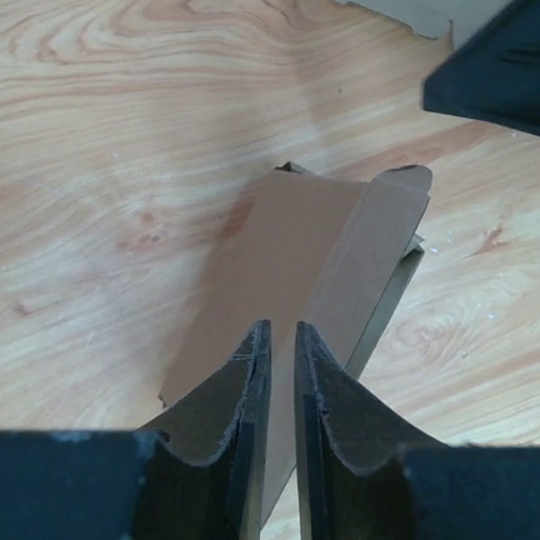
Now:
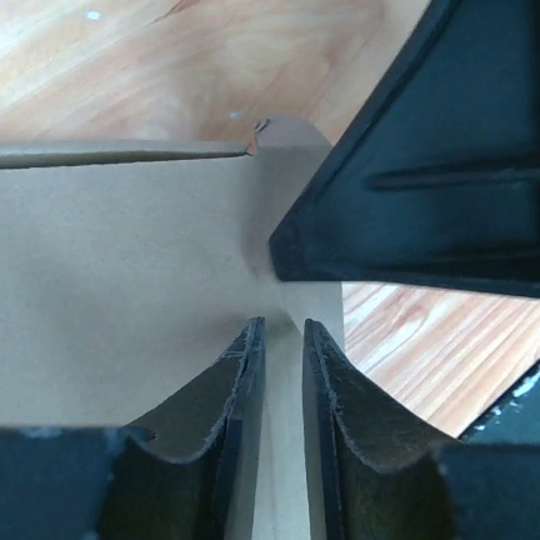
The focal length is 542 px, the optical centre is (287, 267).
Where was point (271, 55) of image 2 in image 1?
[520, 286]
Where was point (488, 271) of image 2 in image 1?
moved
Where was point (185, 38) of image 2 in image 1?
[477, 269]
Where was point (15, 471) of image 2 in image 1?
on the gripper
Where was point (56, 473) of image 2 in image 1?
on the gripper
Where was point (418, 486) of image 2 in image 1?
on the gripper
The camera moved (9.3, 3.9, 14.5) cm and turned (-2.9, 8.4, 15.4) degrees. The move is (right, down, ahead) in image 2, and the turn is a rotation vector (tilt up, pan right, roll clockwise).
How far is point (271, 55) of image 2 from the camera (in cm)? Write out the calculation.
Match in image 1: (520, 286)
Lens distortion: small
Without the rotation = (520, 286) rotated by (2.9, -8.4, -15.4) degrees = (425, 209)
Shift in x = 425 - 271 = 154 px
Pixels from centre = 425 - 287 = 138 px
Depth = (focal length * move right - pixels from centre * move ahead) / shift = (542 * 9.3 - 138 * 14.5) / 154 = (5040.6 - 2001) / 154 = 3039.6 / 154 = 19.7 cm
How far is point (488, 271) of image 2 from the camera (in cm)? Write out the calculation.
Match in image 1: it moved, so can't triangulate
Estimated depth ~ 11.3 cm
